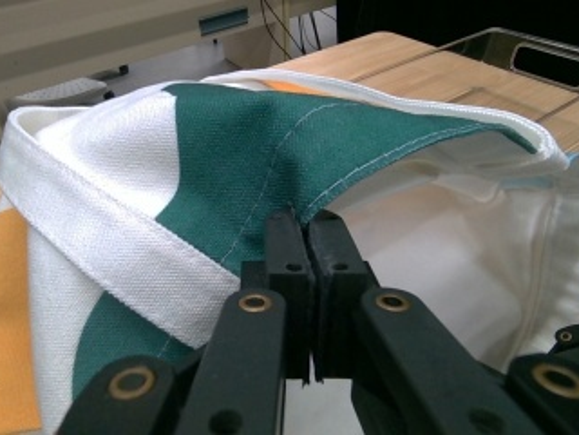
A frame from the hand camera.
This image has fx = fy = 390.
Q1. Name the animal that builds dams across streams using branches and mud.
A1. The beaver

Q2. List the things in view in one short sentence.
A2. In view are a black gripper, a white, green and orange fabric item with a white strap, a wooden surface, and some dark cables in the background.

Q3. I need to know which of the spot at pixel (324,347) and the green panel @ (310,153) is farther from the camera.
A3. The green panel @ (310,153)

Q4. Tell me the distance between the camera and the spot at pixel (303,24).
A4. 180.8 cm

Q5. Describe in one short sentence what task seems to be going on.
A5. The gripper seems to be handling a fabric bag or similar cloth item by its edge.

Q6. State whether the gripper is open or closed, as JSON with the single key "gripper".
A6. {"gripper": "closed"}

